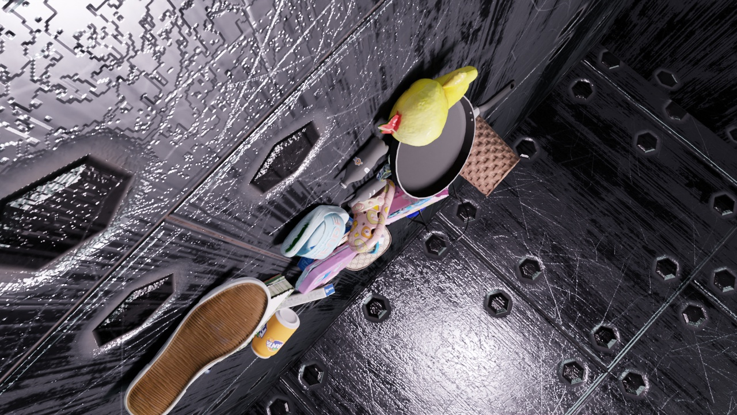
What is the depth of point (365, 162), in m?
0.929
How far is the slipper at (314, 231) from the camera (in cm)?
103.6
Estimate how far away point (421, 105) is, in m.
0.865
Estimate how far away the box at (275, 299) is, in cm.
113.9
